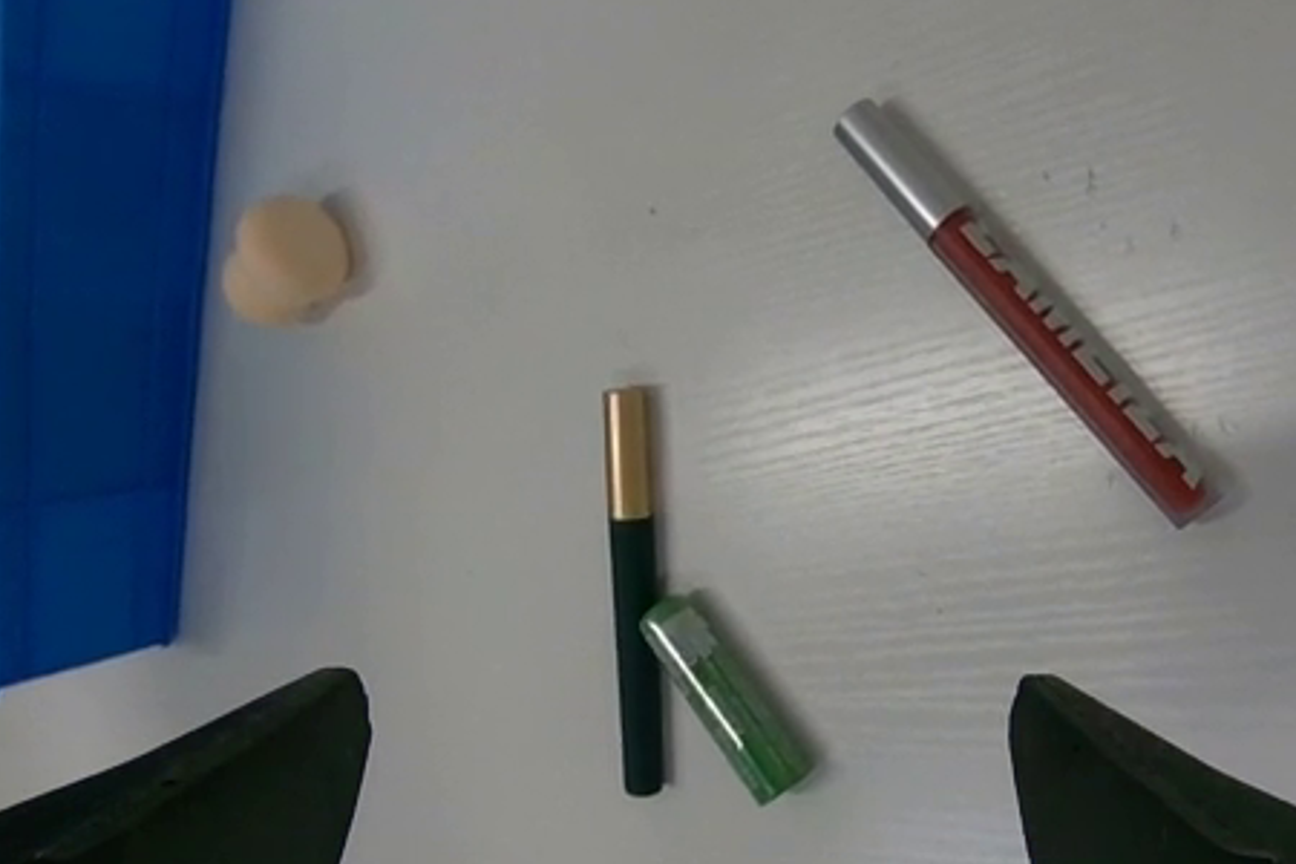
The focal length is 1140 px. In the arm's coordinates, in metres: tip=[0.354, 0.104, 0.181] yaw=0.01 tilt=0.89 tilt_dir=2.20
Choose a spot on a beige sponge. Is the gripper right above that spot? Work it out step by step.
Beige sponge: at (289, 254)
Where the gripper would land: (1095, 529)
Gap right in the image ≈ -0.277 m
Gap up in the image ≈ 0.075 m
Image right, in the arm's axes = (cos(yaw), sin(yaw)) = (cos(0.01), sin(0.01)) = (1.000, 0.010)
Image up, in the arm's axes = (-sin(yaw), cos(yaw)) = (-0.010, 1.000)
Move = gap right · image right + gap up · image up = -0.277 · (1.000, 0.010) + 0.075 · (-0.010, 1.000) = (-0.278, 0.072) m
New position = tip + move = (0.354, 0.104) + (-0.278, 0.072) = (0.076, 0.176) m
Length of the move = √((-0.278)² + 0.072²) = 0.287 m
Lined up (within 0.02 m)? 0.287 ≥ 0.02, so no
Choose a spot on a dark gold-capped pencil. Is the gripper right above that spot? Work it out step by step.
Dark gold-capped pencil: at (635, 617)
Where the gripper would land: (1095, 529)
Gap right in the image ≈ -0.137 m
Gap up in the image ≈ -0.041 m
Image right, in the arm's axes = (cos(yaw), sin(yaw)) = (cos(0.01), sin(0.01)) = (1.000, 0.010)
Image up, in the arm's axes = (-sin(yaw), cos(yaw)) = (-0.010, 1.000)
Move = gap right · image right + gap up · image up = -0.137 · (1.000, 0.010) + (-0.041) · (-0.010, 1.000) = (-0.137, -0.042) m
New position = tip + move = (0.354, 0.104) + (-0.137, -0.042) = (0.217, 0.062) m
Length of the move = √((-0.137)² + (-0.042)²) = 0.143 m
Lined up (within 0.02 m)? 0.143 ≥ 0.02, so no
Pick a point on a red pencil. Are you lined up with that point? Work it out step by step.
Red pencil: at (1038, 324)
Where the gripper would land: (1095, 529)
Gap right in the image ≈ -0.013 m
Gap up in the image ≈ 0.049 m
Image right, in the arm's axes = (cos(yaw), sin(yaw)) = (cos(0.01), sin(0.01)) = (1.000, 0.010)
Image up, in the arm's axes = (-sin(yaw), cos(yaw)) = (-0.010, 1.000)
Move = gap right · image right + gap up · image up = -0.013 · (1.000, 0.010) + 0.049 · (-0.010, 1.000) = (-0.013, 0.049) m
New position = tip + move = (0.354, 0.104) + (-0.013, 0.049) = (0.341, 0.153) m
Length of the move = √((-0.013)² + 0.049²) = 0.051 m
Lined up (within 0.02 m)? 0.051 ≥ 0.02, so no
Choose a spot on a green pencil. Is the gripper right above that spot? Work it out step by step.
Green pencil: at (724, 698)
Where the gripper would land: (1095, 529)
Gap right in the image ≈ -0.102 m
Gap up in the image ≈ -0.059 m
Image right, in the arm's axes = (cos(yaw), sin(yaw)) = (cos(0.01), sin(0.01)) = (1.000, 0.010)
Image up, in the arm's axes = (-sin(yaw), cos(yaw)) = (-0.010, 1.000)
Move = gap right · image right + gap up · image up = -0.102 · (1.000, 0.010) + (-0.059) · (-0.010, 1.000) = (-0.101, -0.060) m
New position = tip + move = (0.354, 0.104) + (-0.101, -0.060) = (0.253, 0.044) m
Length of the move = √((-0.101)² + (-0.060)²) = 0.117 m
Lined up (within 0.02 m)? 0.117 ≥ 0.02, so no
